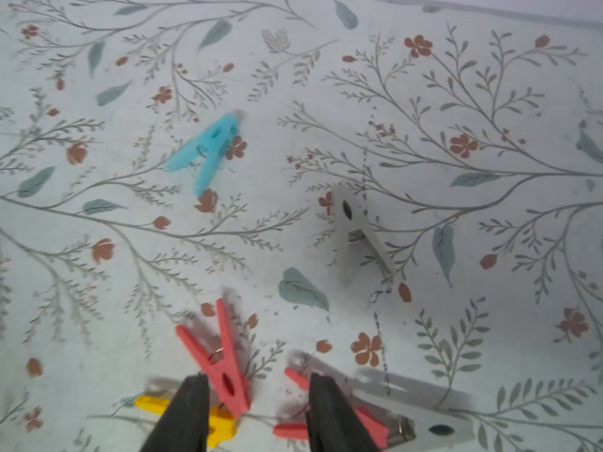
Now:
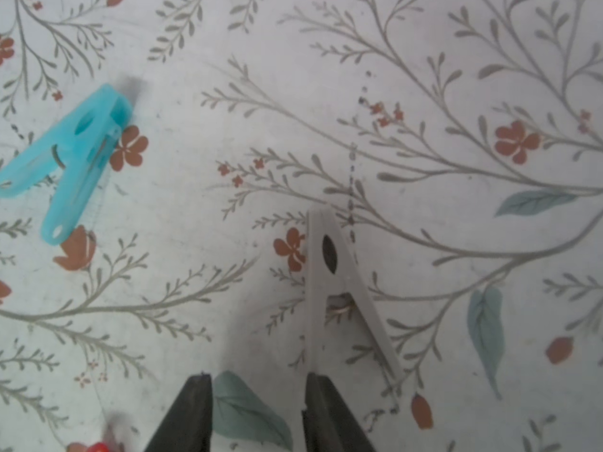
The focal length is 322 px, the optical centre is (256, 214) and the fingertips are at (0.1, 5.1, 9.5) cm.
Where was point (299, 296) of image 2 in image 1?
[333, 229]
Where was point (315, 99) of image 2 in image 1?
[343, 122]
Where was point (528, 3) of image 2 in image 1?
[471, 68]
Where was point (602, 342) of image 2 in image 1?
[514, 258]
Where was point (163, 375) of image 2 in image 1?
[255, 268]
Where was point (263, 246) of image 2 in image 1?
[312, 201]
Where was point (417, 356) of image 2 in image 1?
[402, 262]
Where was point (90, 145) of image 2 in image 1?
[219, 144]
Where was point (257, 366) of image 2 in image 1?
[309, 265]
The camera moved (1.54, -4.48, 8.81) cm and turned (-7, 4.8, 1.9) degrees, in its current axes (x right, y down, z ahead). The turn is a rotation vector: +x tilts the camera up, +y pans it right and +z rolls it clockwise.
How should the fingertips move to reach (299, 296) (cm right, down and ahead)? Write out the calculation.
Match in image 1: (333, 229)
Lens distortion: small
Without the rotation = (333, 229) rotated by (7, -4.8, -1.9) degrees = (305, 188)
Parallax in y = 188 - 296 = -108 px
Pixels from centre = 188 - 214 = -26 px
Depth = (focal length × move down - pixels from centre × move ahead) / parallax = (322 × (-4.48) - (-26) × 8.81) / (-108) = (-1442.56 - (-229.06)) / (-108) = -1213.5 / (-108) = 11.2 cm
Right of the camera ≈ 1.5 cm
Down from the camera ≈ 2.7 cm
From the fingertips = (right, down, depth) - fingertips = (1.5, 2.7, 11.2) - (0.1, 5.1, 9.5) = (1.4, -2.4, 1.7) cm
Between the fingers? no
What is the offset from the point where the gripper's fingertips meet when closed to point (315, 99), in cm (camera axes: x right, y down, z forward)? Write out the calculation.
Match in image 1: (343, 122)
Lens distortion: small, but non-square pixels can throw off triangulation
Depth ≈ 12.6 cm
Right of the camera ≈ 2.3 cm
Down from the camera ≈ -4.2 cm
From the fingertips = (right, down, depth) - fingertips = (2.3, -4.2, 12.6) - (0.1, 5.1, 9.5) = (2.2, -9.3, 3.1) cm
Between the fingers? no
